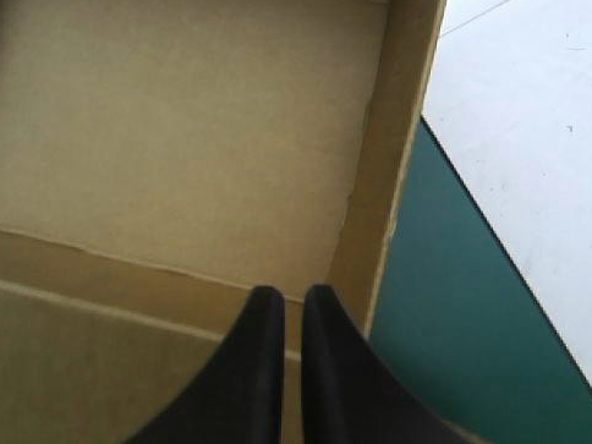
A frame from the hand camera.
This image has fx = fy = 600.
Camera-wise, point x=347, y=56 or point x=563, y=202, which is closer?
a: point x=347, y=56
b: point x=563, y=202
a
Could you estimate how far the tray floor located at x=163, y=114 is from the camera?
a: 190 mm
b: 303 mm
b
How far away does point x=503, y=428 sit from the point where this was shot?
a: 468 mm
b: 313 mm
b
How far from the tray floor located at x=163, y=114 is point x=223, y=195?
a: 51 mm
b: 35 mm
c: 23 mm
a
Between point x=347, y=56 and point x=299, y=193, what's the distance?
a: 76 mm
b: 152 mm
a
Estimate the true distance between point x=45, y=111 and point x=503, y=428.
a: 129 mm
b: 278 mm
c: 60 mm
b
